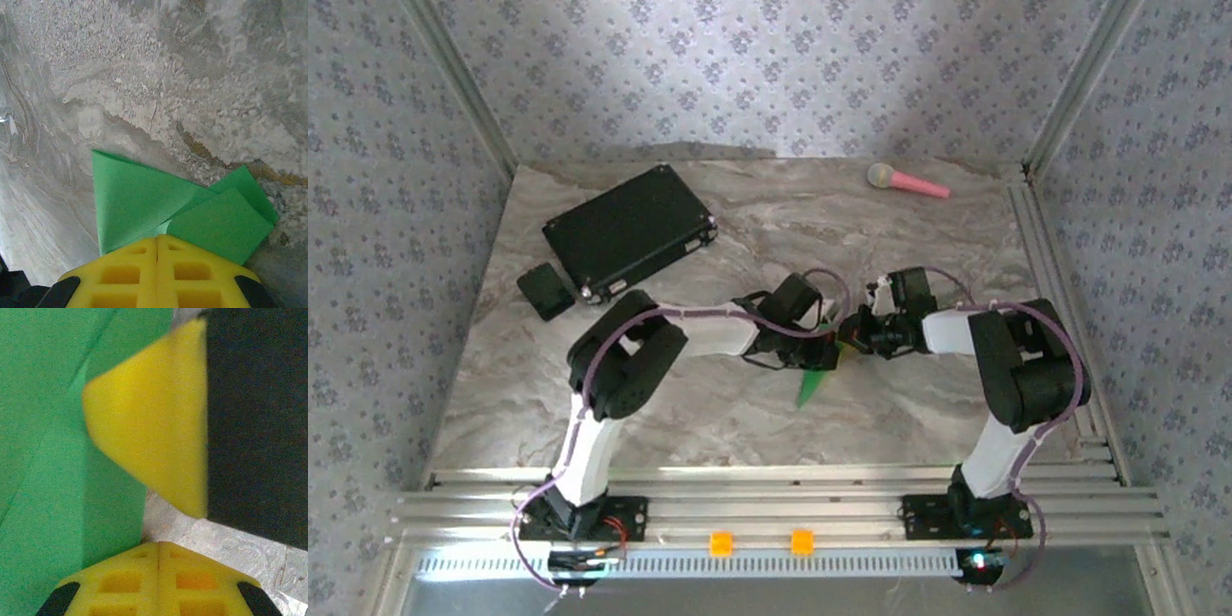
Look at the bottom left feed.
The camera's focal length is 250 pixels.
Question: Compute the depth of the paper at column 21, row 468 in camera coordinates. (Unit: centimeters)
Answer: about 6.1 centimeters

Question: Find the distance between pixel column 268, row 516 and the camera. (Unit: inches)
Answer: about 1.8 inches

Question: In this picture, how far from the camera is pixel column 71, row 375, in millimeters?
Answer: about 64 millimeters

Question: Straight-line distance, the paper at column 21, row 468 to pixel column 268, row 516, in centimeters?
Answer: about 5.6 centimeters

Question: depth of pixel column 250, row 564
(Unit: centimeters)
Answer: about 14.3 centimeters

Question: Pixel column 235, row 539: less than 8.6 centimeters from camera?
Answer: no

